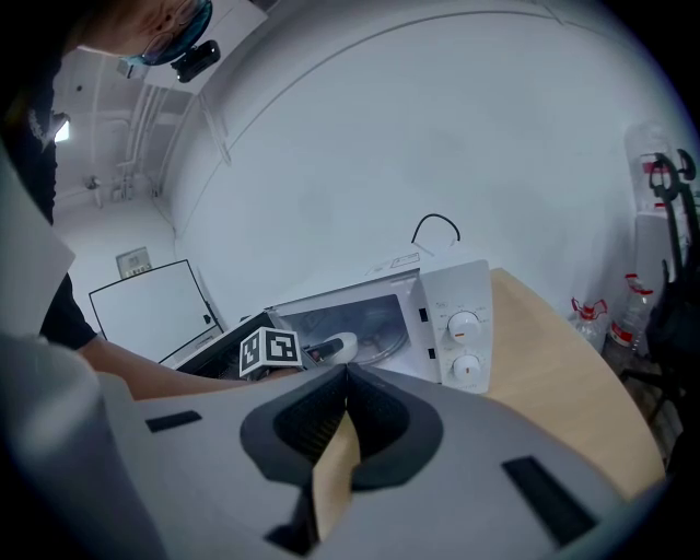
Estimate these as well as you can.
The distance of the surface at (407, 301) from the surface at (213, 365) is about 35.2 cm.
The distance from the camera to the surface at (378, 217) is 70.7 cm.
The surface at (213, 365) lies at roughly 23.1 cm from the camera.
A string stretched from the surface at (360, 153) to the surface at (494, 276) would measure 77.1 cm.
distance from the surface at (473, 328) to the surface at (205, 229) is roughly 191.7 cm
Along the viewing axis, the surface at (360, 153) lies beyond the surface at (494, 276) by 9.2 cm.
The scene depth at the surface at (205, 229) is 123.1 cm.
